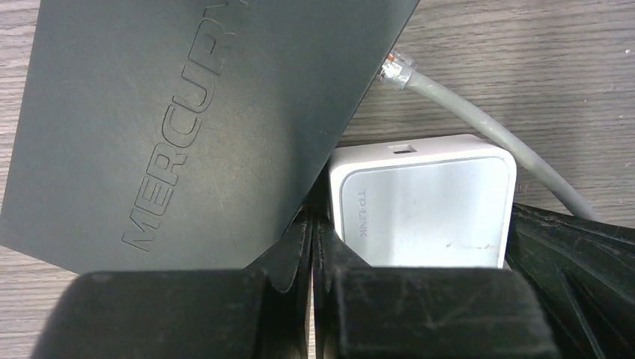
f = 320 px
- distance from camera to the surface at <530, 226>? Report lengths in inches. Number only.
= 4.8
- The plug at <393, 69> — depth? Report lengths in inches. Number only.
= 4.6
- How far does the camera sit from the dark grey switch at <172, 112>? Report lengths in inches. Number only.
= 4.2
- Does the gap between the lens and the white TP-LINK box at <427, 202> exceed 3 inches?
= Yes
